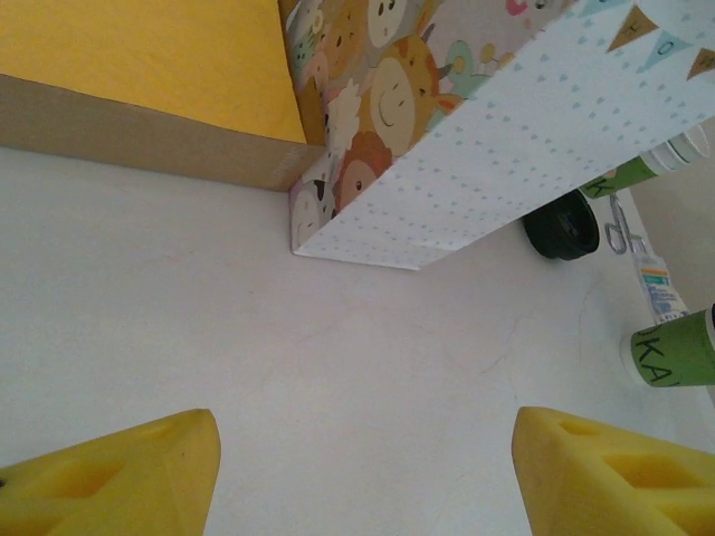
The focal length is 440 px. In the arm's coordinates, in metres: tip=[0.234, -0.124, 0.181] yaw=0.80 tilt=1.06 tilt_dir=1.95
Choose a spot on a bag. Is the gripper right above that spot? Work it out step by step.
Bag: pixel (480, 146)
Where the gripper would land: (167, 465)
Gap right in the picture ≈ 0.081 m
Gap up in the picture ≈ 0.135 m
Picture right, in the arm's axes = (cos(yaw), sin(yaw)) = (cos(0.80), sin(0.80)) = (0.697, 0.717)
Picture up, in the arm's axes = (-sin(yaw), cos(yaw)) = (-0.717, 0.697)
Move = gap right × picture right + gap up × picture up = 0.081 × (0.697, 0.717) + 0.135 × (-0.717, 0.697) = (-0.040, 0.152) m
New position = tip + move = (0.234, -0.124) + (-0.040, 0.152) = (0.194, 0.028) m
Distance to move = √((-0.040)² + 0.152²) = 0.157 m
Lined up (within 0.02 m)? 0.157 ≥ 0.02, so no
